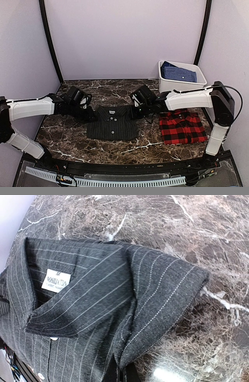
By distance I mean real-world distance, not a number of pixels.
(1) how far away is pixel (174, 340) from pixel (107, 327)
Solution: 8.8 centimeters
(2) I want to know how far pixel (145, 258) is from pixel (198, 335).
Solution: 11.2 centimeters
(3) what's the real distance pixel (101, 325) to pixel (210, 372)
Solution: 15.3 centimeters
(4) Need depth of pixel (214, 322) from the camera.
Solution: 13.0 centimeters
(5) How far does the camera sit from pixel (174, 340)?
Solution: 14.7 centimeters
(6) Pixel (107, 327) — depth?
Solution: 12.2 centimeters
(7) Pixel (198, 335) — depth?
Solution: 13.6 centimeters
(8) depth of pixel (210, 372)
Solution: 12.0 centimeters
